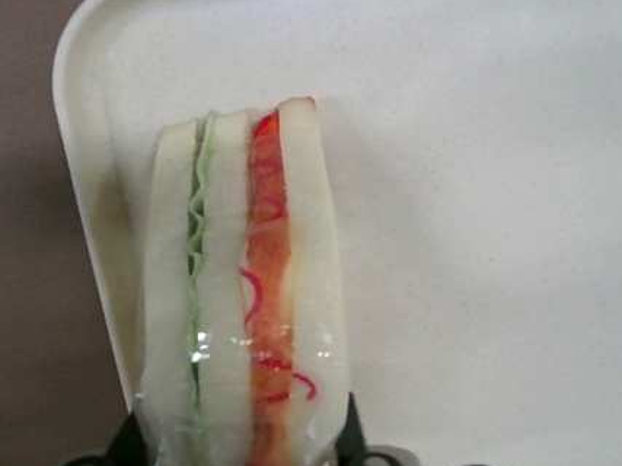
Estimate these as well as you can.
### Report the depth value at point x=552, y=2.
17.5 centimeters.

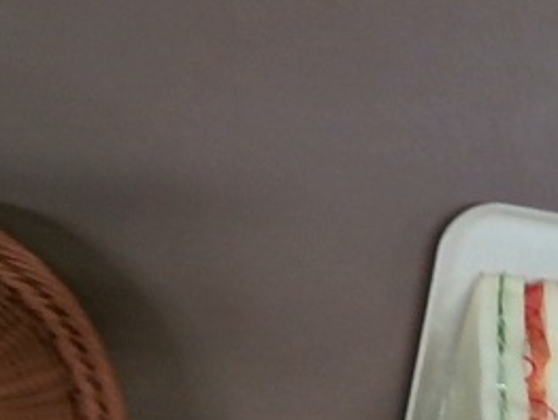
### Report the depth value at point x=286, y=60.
47.8 centimeters.

